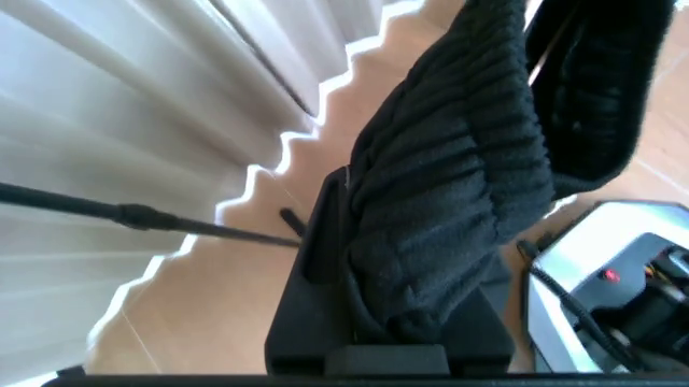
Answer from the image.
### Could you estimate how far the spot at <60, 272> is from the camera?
approx. 1111 mm

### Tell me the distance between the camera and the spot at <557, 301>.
approx. 823 mm

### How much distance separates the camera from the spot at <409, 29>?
approx. 1374 mm

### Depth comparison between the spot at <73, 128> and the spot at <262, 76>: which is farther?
the spot at <262, 76>

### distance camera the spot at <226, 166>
approx. 1269 mm

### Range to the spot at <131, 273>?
approx. 1391 mm

